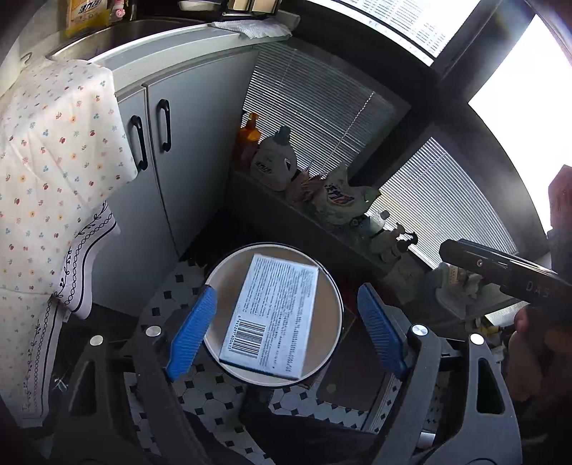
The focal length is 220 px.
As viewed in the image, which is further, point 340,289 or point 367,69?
point 340,289

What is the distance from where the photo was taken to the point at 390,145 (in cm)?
60.5

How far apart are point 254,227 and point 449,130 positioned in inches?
36.09

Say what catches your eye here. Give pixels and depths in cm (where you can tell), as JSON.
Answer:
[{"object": "flowered cloth", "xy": [54, 172]}, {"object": "round white bin", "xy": [229, 261], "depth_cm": 34.8}, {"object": "grey cabinet", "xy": [186, 172], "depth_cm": 52.6}, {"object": "printed blue-grey carton", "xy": [272, 315]}]

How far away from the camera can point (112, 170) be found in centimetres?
23.3

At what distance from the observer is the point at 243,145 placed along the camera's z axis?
740 millimetres

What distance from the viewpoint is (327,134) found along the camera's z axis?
68.6 cm

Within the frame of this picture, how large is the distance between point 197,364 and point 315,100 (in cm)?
112.0

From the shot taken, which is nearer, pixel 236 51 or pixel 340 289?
pixel 236 51

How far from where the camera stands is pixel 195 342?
83 mm

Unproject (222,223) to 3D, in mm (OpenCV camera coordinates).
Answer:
(-330, -30, 1111)

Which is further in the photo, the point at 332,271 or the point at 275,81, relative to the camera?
the point at 332,271

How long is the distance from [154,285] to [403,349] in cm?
91.6

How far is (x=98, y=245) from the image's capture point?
30.3 centimetres

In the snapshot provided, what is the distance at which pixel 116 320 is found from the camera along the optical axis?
1.735 ft

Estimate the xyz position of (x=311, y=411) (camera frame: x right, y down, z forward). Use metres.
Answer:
(0.125, 0.894, 0.803)

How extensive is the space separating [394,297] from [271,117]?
94.2cm

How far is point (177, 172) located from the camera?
48.6cm
